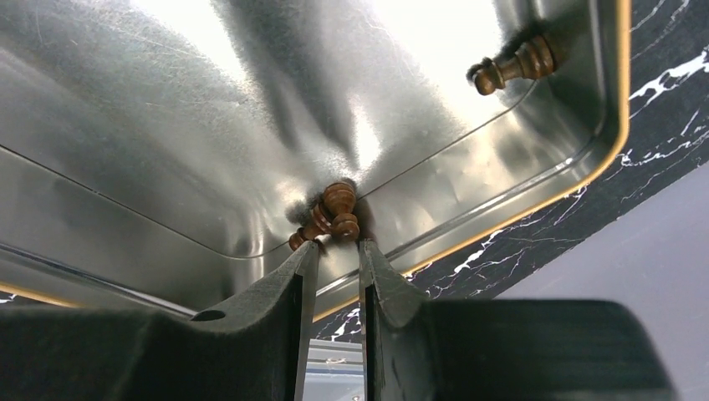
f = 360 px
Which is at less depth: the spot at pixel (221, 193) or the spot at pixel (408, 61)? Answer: the spot at pixel (408, 61)
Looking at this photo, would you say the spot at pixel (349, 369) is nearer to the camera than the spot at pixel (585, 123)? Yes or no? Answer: no
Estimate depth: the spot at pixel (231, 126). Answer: 14.3 cm
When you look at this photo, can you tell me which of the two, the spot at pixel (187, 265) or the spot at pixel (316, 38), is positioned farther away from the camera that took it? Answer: the spot at pixel (187, 265)
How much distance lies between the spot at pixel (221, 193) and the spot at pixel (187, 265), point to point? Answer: 4.0 cm
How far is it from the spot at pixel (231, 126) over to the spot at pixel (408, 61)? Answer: 7.3 cm
